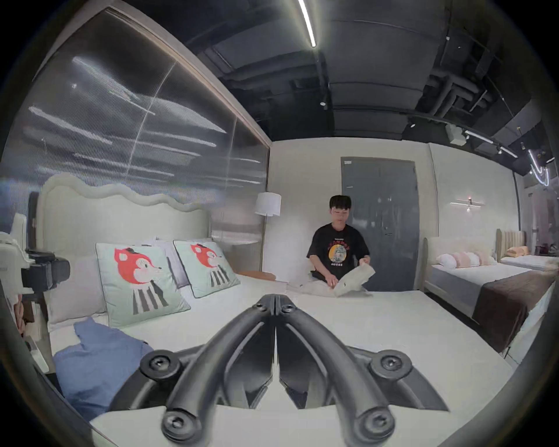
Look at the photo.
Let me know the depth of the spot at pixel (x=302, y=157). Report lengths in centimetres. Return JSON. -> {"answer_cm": 296}
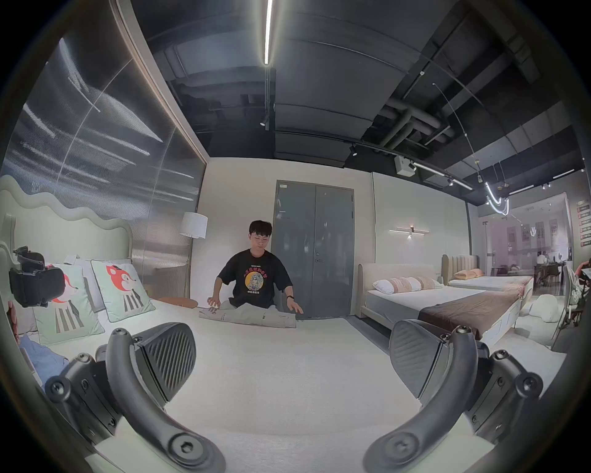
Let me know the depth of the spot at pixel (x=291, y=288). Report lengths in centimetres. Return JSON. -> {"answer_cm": 145}
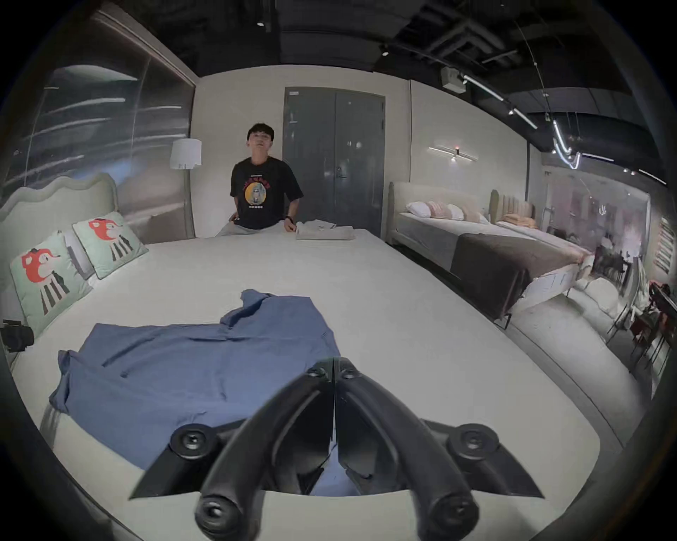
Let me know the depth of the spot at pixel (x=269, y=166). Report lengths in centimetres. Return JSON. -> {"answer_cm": 125}
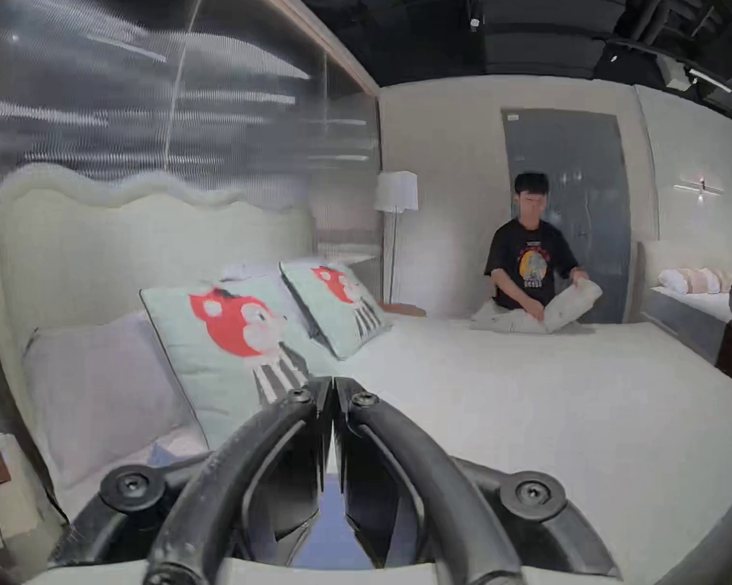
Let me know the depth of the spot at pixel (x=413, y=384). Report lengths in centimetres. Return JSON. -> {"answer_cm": 74}
